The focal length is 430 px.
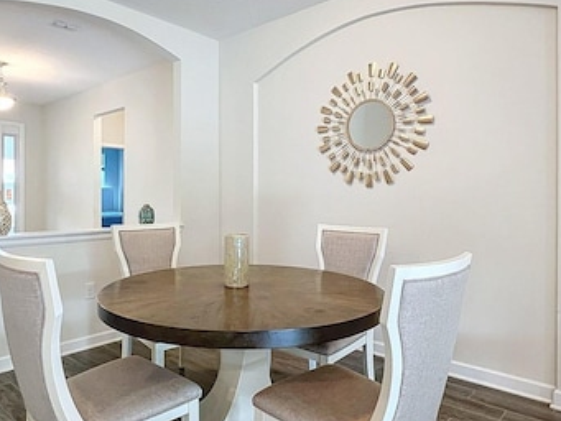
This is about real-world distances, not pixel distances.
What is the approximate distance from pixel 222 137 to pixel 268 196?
0.79m

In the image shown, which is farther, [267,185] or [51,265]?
[267,185]

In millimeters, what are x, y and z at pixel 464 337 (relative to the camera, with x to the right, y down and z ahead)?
(1123, 783, 2772)

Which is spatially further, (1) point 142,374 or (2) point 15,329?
(1) point 142,374

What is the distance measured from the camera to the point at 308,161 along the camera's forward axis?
3.46 meters

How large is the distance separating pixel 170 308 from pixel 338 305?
2.02ft

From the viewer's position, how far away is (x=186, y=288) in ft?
6.02

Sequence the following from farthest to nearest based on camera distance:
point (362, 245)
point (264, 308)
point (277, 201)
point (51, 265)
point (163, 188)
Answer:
1. point (163, 188)
2. point (277, 201)
3. point (362, 245)
4. point (264, 308)
5. point (51, 265)

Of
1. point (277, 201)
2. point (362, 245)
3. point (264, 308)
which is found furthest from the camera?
point (277, 201)

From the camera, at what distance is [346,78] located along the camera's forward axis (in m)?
3.21

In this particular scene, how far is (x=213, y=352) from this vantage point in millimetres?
2957

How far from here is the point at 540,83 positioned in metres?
2.50

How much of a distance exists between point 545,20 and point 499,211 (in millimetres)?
1089

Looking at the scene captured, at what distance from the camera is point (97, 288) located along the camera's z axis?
3.24m

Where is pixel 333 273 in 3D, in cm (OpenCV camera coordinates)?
(26, 32, 226)

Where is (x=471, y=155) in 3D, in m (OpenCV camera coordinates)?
(1.15, -0.34, 2.71)

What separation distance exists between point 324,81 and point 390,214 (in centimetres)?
115

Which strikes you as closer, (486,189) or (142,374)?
(142,374)

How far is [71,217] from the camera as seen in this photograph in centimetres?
593

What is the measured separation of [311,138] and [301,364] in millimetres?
1688

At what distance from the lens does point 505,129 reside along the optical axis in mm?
2605

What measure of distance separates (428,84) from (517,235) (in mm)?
1075

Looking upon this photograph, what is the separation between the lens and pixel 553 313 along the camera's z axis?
98.6 inches
